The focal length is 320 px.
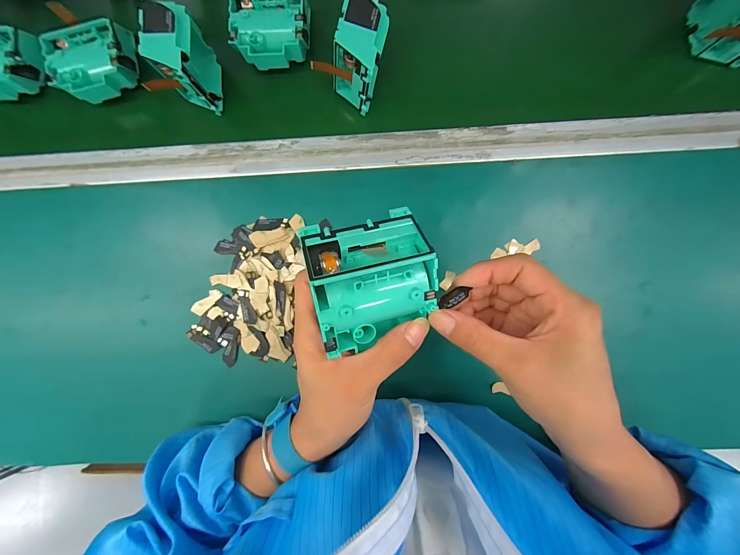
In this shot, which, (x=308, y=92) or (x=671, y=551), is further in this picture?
(x=308, y=92)

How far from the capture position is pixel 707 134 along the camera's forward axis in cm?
32.0

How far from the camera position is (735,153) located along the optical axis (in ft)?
1.072

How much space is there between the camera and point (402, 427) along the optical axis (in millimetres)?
233

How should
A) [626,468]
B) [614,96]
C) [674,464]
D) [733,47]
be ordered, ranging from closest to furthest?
[626,468], [674,464], [733,47], [614,96]

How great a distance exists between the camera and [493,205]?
32.3 cm

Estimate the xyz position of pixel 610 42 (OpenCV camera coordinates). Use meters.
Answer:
(0.324, -0.316, 0.429)

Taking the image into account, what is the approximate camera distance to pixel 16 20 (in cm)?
40.5

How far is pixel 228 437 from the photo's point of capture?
0.256m

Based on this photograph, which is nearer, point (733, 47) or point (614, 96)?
point (733, 47)

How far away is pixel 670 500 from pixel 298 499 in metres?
0.234

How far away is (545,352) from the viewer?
174mm

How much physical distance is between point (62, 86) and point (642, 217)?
614mm

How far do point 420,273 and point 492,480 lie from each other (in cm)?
14.1

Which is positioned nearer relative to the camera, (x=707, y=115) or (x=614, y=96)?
(x=707, y=115)

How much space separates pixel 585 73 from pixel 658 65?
0.101 m

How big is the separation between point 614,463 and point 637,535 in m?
0.083

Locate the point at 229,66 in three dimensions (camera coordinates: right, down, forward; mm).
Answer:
(-156, -235, 353)

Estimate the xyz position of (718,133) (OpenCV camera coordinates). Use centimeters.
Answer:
(35.0, -14.5, 32.1)

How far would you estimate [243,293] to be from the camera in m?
0.330

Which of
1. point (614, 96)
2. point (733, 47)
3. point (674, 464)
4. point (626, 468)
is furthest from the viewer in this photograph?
point (614, 96)

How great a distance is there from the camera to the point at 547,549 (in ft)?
0.574

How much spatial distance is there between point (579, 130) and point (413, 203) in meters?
0.186
